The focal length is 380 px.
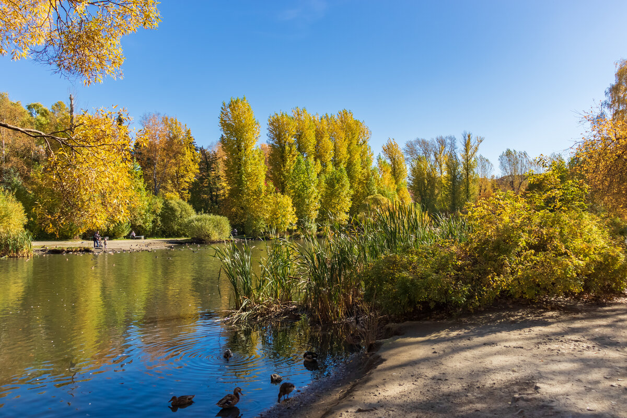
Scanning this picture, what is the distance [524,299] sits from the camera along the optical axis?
654cm

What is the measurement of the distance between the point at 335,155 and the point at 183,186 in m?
19.3

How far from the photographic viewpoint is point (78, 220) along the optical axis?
21.2 ft

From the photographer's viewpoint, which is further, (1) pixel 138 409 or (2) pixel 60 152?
(2) pixel 60 152

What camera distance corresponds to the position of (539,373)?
3.86m

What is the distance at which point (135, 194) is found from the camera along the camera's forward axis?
7.23 meters

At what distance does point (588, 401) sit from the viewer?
320 centimetres

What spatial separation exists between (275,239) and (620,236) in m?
6.88

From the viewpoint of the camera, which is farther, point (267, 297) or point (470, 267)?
point (267, 297)

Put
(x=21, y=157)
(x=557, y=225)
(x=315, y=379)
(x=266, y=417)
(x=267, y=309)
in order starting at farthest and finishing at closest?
(x=21, y=157) > (x=267, y=309) > (x=557, y=225) > (x=315, y=379) > (x=266, y=417)

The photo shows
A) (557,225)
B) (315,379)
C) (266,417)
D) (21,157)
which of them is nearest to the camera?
(266,417)

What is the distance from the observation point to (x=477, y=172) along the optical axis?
2061 inches

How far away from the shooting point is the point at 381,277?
644 cm

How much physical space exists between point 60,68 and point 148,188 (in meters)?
40.0

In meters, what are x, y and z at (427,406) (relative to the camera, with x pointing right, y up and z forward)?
(1.06, -1.84, 3.50)

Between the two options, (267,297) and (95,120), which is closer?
(95,120)

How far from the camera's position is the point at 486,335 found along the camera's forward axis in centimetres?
523

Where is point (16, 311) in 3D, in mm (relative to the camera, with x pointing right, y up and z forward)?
(-7719, -2668, 9789)

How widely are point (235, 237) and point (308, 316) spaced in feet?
104

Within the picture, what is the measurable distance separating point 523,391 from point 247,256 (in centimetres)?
589

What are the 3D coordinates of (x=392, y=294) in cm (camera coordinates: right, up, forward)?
(128, -139, 611)

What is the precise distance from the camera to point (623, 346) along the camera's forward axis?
14.7ft

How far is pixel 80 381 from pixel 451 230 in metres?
7.42
